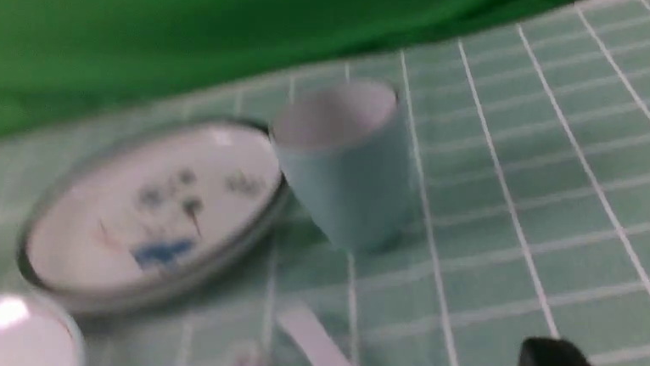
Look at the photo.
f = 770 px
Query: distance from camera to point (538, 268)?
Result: 0.40 m.
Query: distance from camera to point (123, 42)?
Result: 0.68 m.
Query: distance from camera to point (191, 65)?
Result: 0.69 m.
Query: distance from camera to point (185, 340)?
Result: 0.43 m.
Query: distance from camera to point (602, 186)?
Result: 0.44 m.
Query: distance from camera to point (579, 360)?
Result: 0.10 m.
